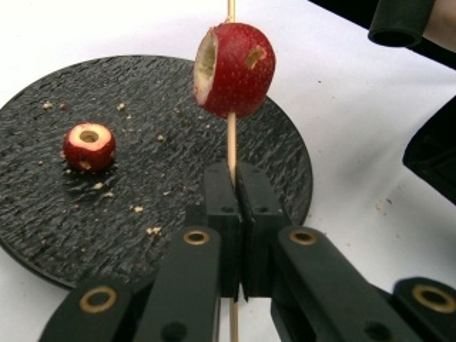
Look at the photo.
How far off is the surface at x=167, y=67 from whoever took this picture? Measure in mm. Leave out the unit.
263
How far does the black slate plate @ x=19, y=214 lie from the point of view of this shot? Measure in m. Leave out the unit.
0.150
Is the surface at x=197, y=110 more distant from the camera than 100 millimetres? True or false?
true
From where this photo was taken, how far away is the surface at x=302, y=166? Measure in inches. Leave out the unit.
8.4
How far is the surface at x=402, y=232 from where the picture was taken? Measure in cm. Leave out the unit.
22.2
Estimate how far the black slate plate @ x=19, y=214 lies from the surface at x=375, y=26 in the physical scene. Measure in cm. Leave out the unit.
20.2
